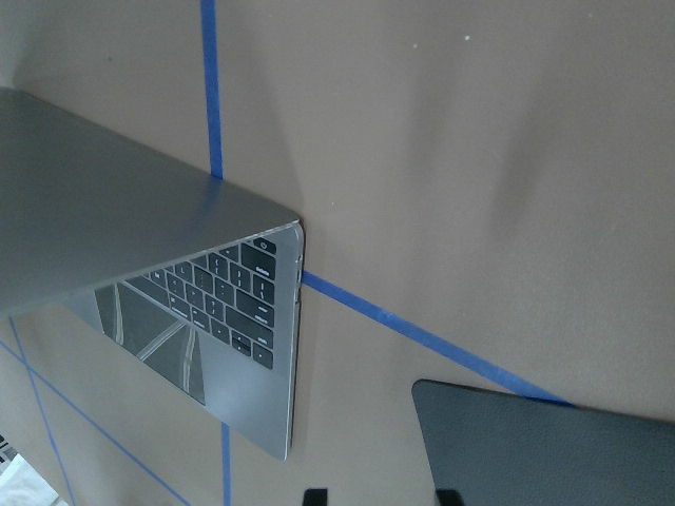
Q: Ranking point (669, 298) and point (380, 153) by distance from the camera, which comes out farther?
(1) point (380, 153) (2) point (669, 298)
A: 1
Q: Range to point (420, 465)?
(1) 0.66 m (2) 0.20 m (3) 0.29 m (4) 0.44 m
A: 3
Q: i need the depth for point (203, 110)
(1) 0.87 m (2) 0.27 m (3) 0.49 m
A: 2
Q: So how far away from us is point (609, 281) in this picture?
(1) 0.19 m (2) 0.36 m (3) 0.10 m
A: 1
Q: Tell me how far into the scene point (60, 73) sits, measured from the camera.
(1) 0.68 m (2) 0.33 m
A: 2
